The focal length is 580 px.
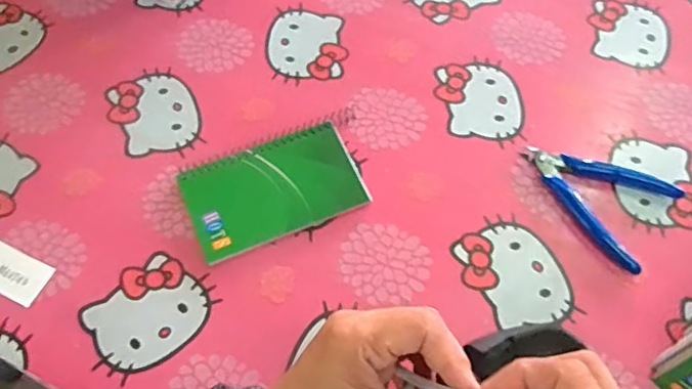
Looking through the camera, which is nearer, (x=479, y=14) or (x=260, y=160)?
(x=260, y=160)

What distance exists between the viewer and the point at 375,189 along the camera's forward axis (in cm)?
45.9

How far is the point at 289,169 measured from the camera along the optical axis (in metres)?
0.47

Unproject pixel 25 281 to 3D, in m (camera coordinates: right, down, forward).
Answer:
(-0.232, 0.062, 0.423)

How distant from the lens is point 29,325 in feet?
1.34

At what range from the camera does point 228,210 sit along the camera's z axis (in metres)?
0.45

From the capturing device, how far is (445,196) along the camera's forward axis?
46.1 centimetres

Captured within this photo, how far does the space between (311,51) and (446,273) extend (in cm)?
23.6

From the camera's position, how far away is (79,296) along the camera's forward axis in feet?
1.38

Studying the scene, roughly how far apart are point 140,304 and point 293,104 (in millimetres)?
203

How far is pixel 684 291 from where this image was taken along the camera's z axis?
0.43m

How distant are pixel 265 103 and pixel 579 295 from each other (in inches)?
11.48

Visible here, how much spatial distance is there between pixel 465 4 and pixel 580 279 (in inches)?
11.08

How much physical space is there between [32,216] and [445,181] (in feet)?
1.05

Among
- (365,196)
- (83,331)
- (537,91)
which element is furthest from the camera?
(537,91)

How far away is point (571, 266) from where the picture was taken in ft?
1.42

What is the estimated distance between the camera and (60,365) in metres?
0.40

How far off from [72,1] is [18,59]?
0.258 feet

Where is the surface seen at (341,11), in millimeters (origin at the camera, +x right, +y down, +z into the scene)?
(-4, -172, 552)

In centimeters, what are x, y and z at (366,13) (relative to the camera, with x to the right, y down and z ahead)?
(2.0, -17.0, 55.1)

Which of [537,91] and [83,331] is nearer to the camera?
[83,331]

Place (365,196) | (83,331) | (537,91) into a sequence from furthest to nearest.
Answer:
(537,91), (365,196), (83,331)
